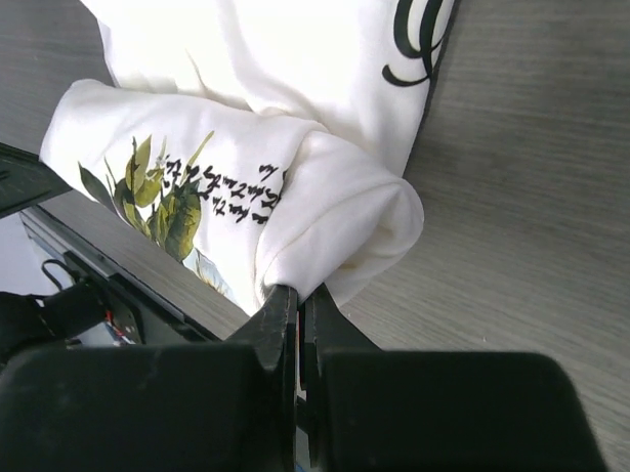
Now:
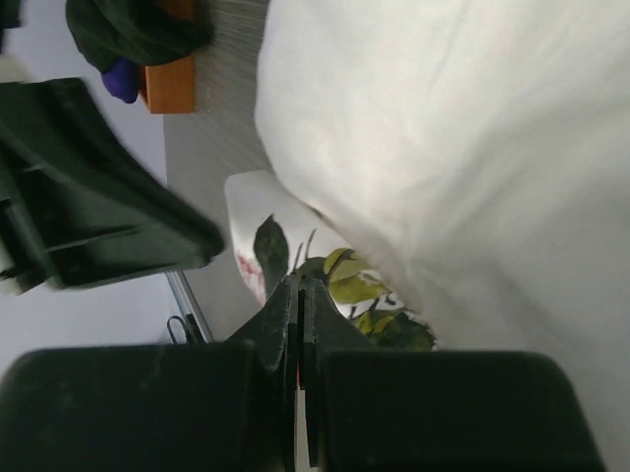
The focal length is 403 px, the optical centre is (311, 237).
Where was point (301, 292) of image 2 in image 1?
on the gripper
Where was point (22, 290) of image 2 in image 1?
out of view
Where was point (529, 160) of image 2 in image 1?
out of view
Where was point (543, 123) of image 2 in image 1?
out of view
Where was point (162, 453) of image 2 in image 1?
on the gripper
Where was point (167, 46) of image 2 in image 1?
out of view
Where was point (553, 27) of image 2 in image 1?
out of view
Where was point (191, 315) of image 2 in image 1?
[70, 253]
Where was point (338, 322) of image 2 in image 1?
on the gripper
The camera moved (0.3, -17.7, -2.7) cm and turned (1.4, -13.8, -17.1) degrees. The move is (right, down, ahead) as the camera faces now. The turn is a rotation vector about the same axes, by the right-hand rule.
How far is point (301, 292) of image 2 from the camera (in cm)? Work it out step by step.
Same point in image 1: it moves with the camera, so can't triangulate
Estimated depth ≈ 12.1 cm
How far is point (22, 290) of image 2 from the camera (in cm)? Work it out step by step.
Same point in image 1: out of view, so can't triangulate
Estimated depth ≈ 19.0 cm
